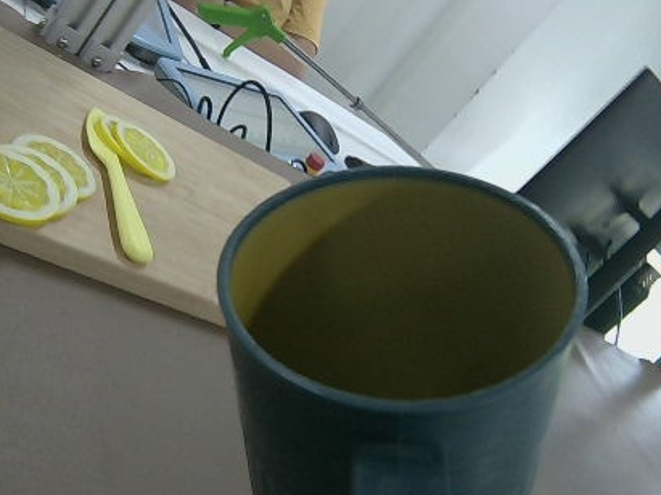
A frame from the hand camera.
> Going by depth from the camera, is the spot at (x=78, y=457) the nearer one relative to the spot at (x=230, y=190)? (Y/N)
Y.
> Work out how far the spot at (x=78, y=457) is from the spot at (x=148, y=327). Report lengths in inches. Reply in plain English.
Straight-line distance, the spot at (x=78, y=457) to the spot at (x=148, y=327): 4.6 inches.
> quick check: the spot at (x=20, y=378) or the spot at (x=148, y=327) closer to cam? Answer in a sentence.
Depth-wise, of the spot at (x=20, y=378) and the spot at (x=148, y=327), the nearer is the spot at (x=20, y=378).
> Which of the spot at (x=463, y=372) and the spot at (x=176, y=233) is at the front, depth-wise? Answer in a sentence.
Depth-wise, of the spot at (x=463, y=372) and the spot at (x=176, y=233), the nearer is the spot at (x=463, y=372).
